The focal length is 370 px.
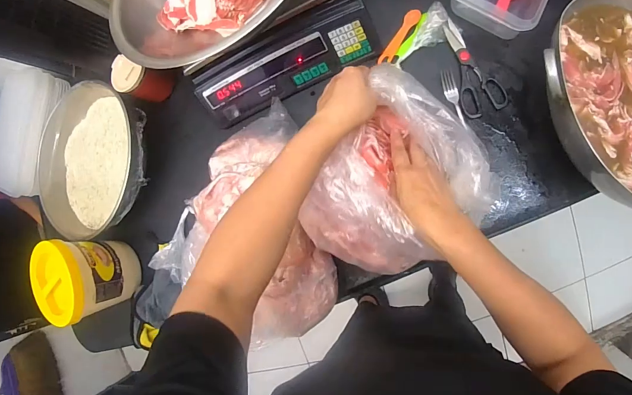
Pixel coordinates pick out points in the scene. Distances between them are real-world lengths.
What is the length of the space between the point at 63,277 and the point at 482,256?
665 millimetres

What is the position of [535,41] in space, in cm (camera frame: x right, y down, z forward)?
(39.8, -29.5, 54.1)

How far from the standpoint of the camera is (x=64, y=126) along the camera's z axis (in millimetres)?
745

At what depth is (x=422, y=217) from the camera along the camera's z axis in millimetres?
386

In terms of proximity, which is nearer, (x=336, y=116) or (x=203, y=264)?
(x=203, y=264)

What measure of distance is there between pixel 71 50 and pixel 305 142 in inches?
20.36

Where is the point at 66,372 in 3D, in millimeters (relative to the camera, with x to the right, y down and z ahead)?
(-1272, 845, 1343)

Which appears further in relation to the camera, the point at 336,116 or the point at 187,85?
the point at 187,85

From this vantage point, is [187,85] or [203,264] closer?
[203,264]

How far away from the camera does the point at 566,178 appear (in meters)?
0.54

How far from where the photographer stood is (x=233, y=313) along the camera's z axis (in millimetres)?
318

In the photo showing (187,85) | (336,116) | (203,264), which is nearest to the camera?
(203,264)

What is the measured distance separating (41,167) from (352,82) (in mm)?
783

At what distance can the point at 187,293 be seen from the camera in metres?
0.31

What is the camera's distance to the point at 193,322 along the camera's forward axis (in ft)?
0.87

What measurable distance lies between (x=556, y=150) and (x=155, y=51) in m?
0.77

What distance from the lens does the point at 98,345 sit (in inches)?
30.49

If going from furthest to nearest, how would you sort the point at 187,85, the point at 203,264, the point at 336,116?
the point at 187,85
the point at 336,116
the point at 203,264

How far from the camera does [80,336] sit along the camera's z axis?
0.79m

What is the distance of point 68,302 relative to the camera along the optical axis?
20.78 inches

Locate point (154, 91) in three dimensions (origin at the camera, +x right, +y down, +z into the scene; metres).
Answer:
(-0.346, -0.221, 0.698)

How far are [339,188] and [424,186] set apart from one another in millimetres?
98

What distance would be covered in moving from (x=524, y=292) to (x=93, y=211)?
85.6 cm
